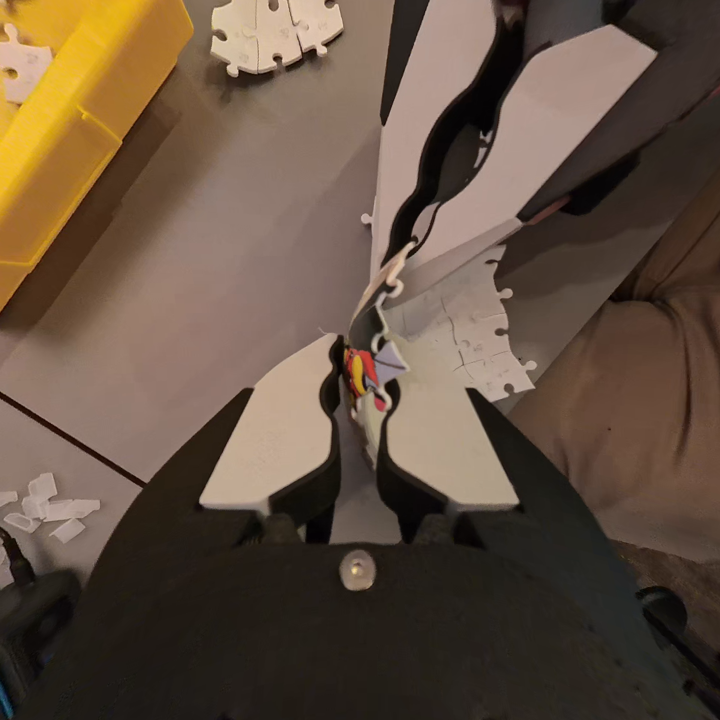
Input: Can you see whether the surface at [588, 609] or the surface at [448, 437] is farther from the camera?
Output: The surface at [448, 437] is more distant.
Input: Could you estimate how far the surface at [311, 101] is from the camera?
Output: Around 172 millimeters.
Input: depth of the surface at [314, 252] relative to the surface at [395, 420], how much more
Output: Roughly 102 millimeters farther from the camera.
Input: depth of the surface at [195, 329]
Output: Maybe 185 millimeters.
Input: How much distance separates the camera from the surface at [316, 303]?
Output: Approximately 188 millimeters.
